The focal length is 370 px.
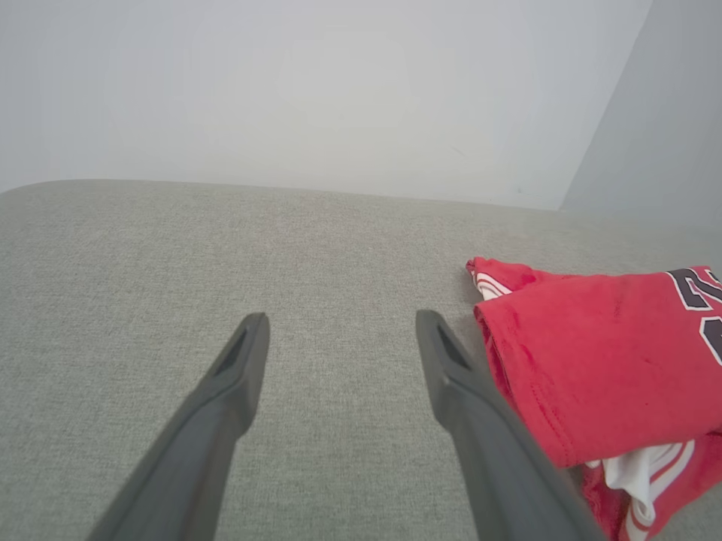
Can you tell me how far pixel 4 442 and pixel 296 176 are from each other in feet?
1.84

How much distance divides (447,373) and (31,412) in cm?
24.1

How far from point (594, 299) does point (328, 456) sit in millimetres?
199

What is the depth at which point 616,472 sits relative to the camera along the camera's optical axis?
0.626 feet

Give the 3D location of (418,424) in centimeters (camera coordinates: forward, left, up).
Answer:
(22.2, -3.4, -9.1)

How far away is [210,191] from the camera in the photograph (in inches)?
17.77

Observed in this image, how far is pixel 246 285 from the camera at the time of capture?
11.58 inches

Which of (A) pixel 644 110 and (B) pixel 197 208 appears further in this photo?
(A) pixel 644 110

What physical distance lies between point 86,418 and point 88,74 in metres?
0.58

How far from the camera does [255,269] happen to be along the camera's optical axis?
12.25 inches

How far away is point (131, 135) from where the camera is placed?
1.939 feet

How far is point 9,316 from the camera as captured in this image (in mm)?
247

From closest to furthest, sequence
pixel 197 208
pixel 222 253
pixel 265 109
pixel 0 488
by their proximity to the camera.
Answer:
pixel 0 488 → pixel 222 253 → pixel 197 208 → pixel 265 109

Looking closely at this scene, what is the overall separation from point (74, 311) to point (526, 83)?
0.70 m

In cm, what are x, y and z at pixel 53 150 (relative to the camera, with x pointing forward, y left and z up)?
(58.6, 52.3, 20.4)

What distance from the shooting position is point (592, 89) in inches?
25.12

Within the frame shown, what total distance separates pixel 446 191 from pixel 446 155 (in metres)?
0.07

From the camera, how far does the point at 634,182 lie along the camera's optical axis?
0.74 meters

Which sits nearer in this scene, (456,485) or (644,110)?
(456,485)

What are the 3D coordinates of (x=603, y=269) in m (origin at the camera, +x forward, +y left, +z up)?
(0.376, -0.244, 0.002)

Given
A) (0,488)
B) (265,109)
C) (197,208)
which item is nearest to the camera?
(0,488)

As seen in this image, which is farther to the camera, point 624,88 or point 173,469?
point 624,88

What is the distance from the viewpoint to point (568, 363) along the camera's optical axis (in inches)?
8.74
